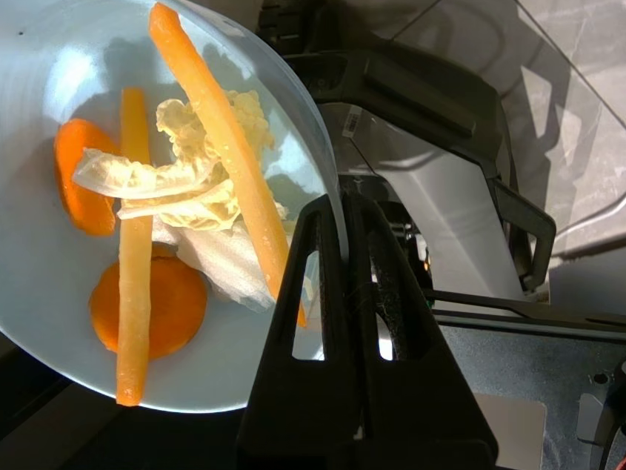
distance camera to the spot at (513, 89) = 683 mm
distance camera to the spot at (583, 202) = 821 mm
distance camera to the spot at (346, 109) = 447 mm
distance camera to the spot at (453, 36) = 638 mm
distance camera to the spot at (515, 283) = 635 mm
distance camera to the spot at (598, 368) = 382 mm
